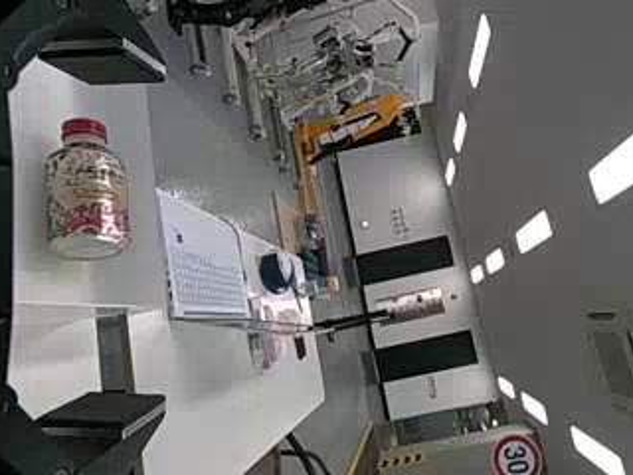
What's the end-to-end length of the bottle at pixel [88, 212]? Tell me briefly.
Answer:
I'd guess 13.6 centimetres.
